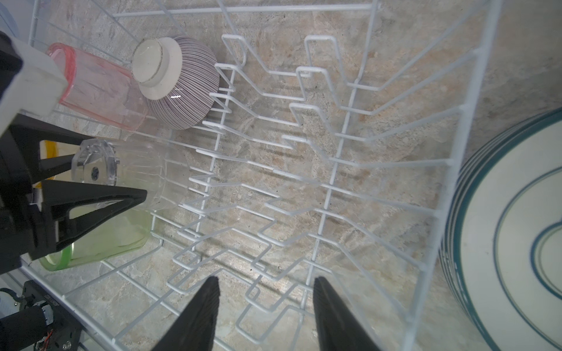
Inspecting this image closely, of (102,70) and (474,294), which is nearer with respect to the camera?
(474,294)

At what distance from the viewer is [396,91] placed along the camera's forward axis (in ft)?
0.669

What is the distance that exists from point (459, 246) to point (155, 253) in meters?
0.363

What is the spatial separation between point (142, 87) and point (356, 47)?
249 mm

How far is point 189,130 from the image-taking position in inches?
11.76

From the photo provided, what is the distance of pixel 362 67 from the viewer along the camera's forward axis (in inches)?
8.34

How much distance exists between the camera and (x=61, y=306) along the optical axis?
1.281 ft

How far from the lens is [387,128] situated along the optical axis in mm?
206

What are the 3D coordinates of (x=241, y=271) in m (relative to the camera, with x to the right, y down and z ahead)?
(-0.032, 0.118, 0.258)

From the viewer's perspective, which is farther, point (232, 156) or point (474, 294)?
point (232, 156)

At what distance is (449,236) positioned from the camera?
0.150m

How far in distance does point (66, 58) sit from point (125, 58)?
0.532ft

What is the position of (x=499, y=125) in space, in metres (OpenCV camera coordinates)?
(0.207, -0.042, 0.175)

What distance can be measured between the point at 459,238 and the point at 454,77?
144 millimetres

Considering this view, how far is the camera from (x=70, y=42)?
42.6 centimetres

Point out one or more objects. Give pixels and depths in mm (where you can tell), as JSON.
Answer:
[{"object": "green tumbler", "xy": [111, 237], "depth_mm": 242}, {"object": "pink tumbler", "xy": [97, 88], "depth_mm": 239}, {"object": "upturned striped bowl", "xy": [179, 82], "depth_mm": 220}, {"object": "clear tumbler", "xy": [139, 173]}]

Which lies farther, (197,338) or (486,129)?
(486,129)

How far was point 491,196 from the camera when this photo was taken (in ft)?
0.472
